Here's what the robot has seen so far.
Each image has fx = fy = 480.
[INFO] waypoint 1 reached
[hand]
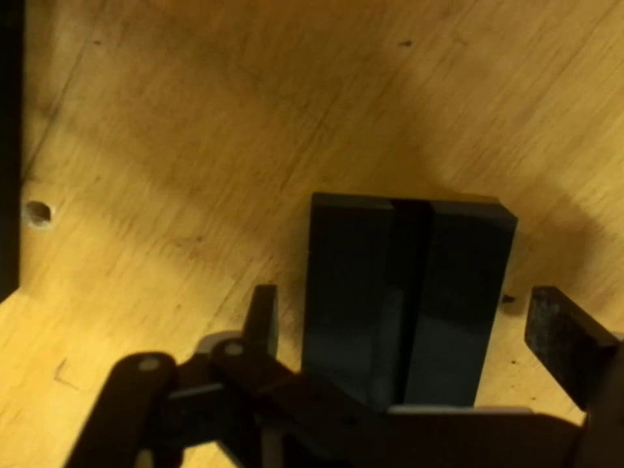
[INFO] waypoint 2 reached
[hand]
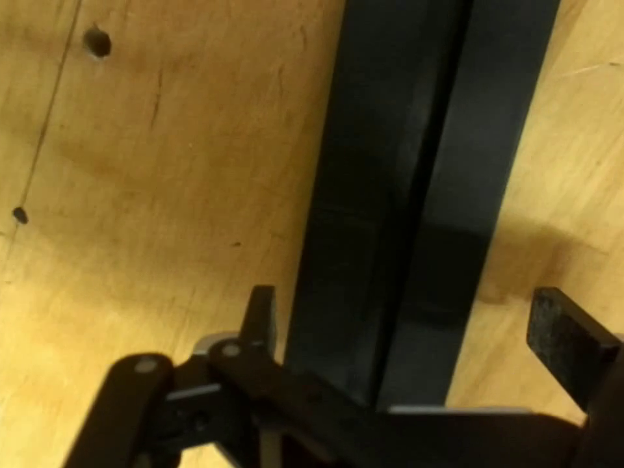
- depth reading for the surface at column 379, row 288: 177 mm
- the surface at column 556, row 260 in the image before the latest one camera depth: 166 mm
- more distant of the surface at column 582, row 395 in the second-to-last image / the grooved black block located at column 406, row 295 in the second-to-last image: the grooved black block located at column 406, row 295 in the second-to-last image
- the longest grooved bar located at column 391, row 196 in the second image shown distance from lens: 165 mm
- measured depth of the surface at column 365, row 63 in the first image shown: 143 mm
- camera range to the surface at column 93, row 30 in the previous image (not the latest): 142 mm
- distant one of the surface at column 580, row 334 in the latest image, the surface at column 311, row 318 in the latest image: the surface at column 311, row 318 in the latest image
